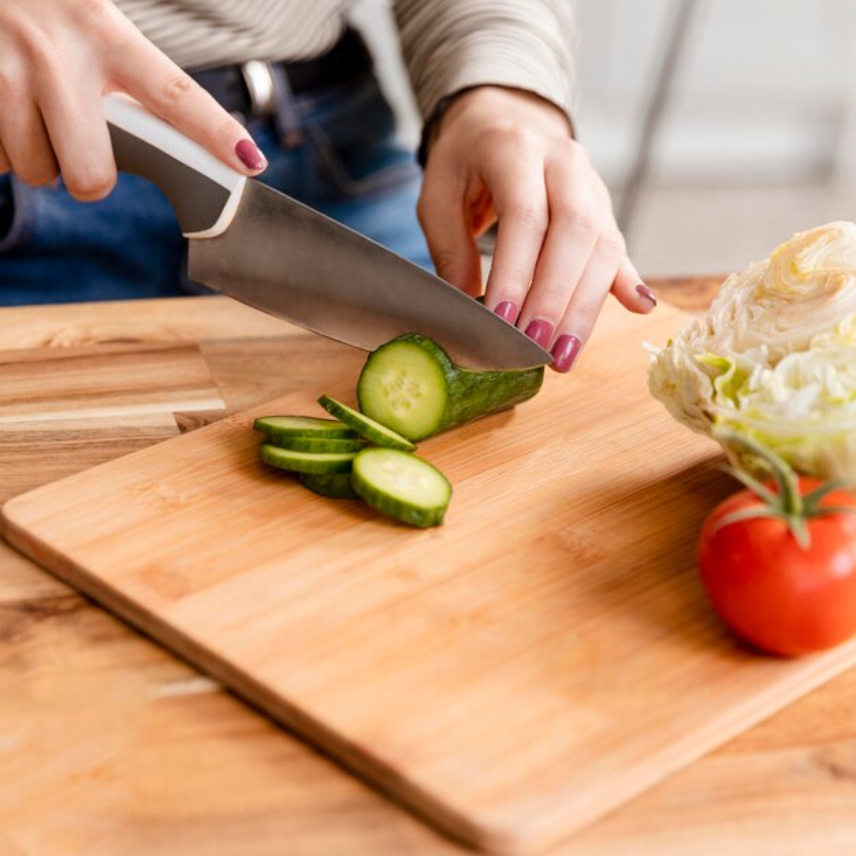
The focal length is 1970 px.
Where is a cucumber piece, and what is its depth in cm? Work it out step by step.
Pixel: (434, 387)
Edge pixels: (357, 384), (536, 391)
Span in the image = √((536 − 357)² + (391 − 384)²) = 179 px
Real span ≈ 8.6 cm
Distance from the camera = focal length × real span ÷ span in the image = 1970 × 8.6 ÷ 179 = 94.6 cm
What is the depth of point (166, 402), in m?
1.004
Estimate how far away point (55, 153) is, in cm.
96.2
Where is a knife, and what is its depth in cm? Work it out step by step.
Pixel: (305, 255)
Edge pixels: (112, 144), (535, 365)
Span in the image = √((535 − 112)² + (365 − 144)²) = 477 px
Real span ≈ 23.3 cm
Distance from the camera = focal length × real span ÷ span in the image = 1970 × 23.3 ÷ 477 = 96.2 cm
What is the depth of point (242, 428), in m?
0.963
